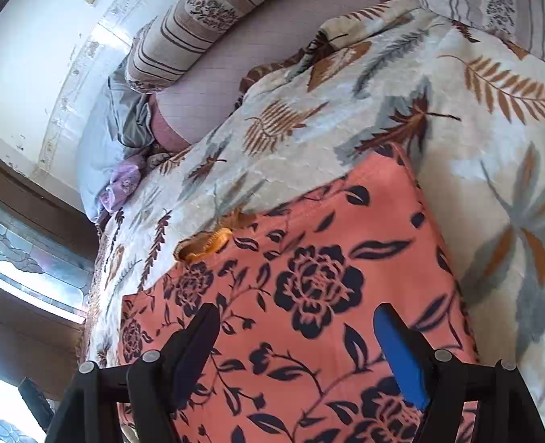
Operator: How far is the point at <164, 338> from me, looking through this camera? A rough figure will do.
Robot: Somewhere near 11 in.
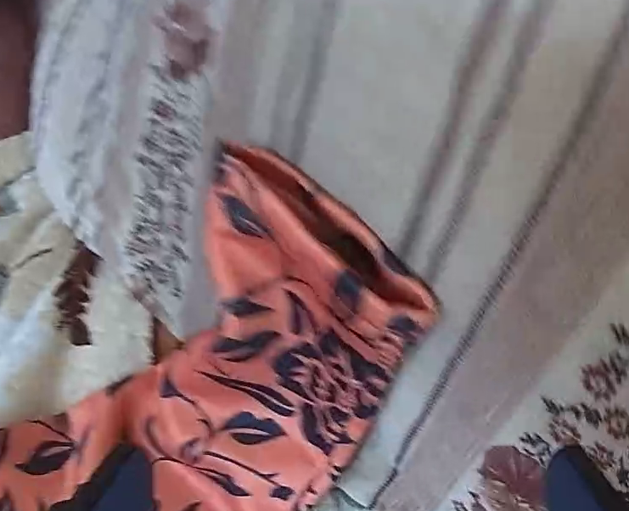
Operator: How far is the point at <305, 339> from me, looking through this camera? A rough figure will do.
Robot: Somewhere near 8 in.
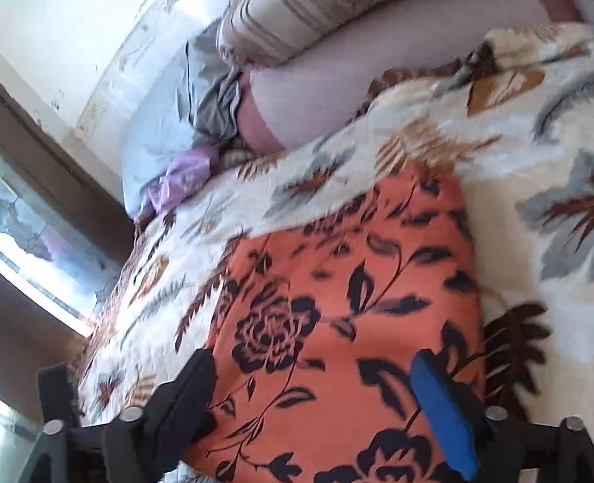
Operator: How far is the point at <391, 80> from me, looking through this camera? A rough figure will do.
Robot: Somewhere near 17 in.
